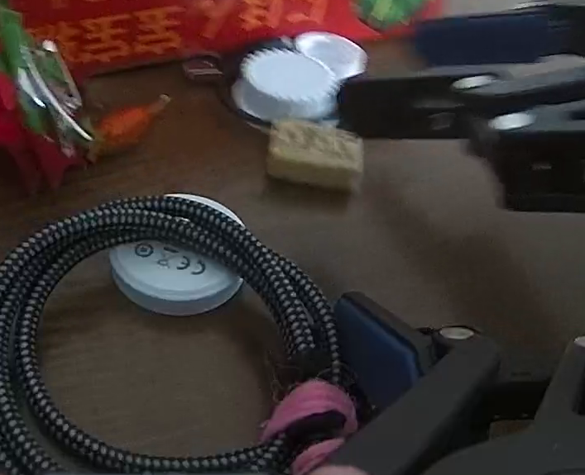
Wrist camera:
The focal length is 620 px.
The camera is separated from the spot at (294,67) by nine inches.
From the lens, the spot at (319,236) is about eight inches away.
The spot at (329,132) and the spot at (384,27) differ in depth, and the closer of them is the spot at (329,132).
Depth comparison of the spot at (365,332) and the spot at (191,101): the farther is the spot at (191,101).
In camera coordinates, the spot at (40,160) has a depth of seven inches.
